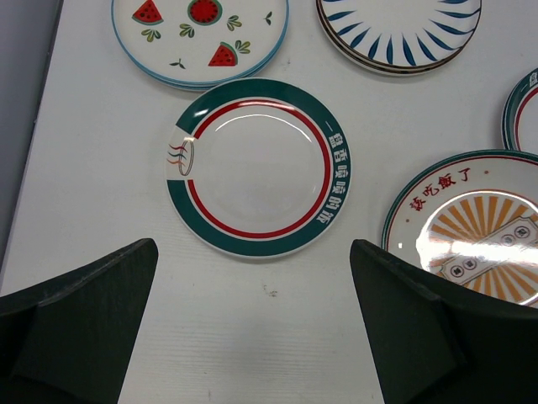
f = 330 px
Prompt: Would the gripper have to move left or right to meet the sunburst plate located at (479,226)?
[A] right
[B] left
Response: [A] right

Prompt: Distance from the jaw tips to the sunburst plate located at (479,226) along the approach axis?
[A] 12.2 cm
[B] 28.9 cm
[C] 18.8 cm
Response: [A] 12.2 cm

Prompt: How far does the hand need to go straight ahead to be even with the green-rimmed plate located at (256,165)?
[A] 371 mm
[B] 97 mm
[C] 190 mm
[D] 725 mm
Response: [C] 190 mm

